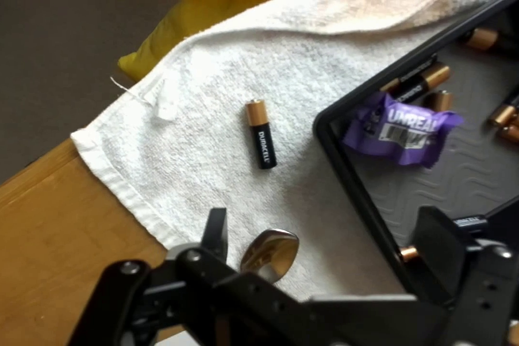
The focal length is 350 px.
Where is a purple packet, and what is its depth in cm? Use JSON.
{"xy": [400, 131], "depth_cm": 22.3}
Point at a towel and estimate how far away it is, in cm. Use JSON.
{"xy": [165, 147], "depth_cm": 24.7}
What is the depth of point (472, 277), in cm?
9.6
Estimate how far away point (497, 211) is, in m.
0.280
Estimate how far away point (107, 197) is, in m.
0.263
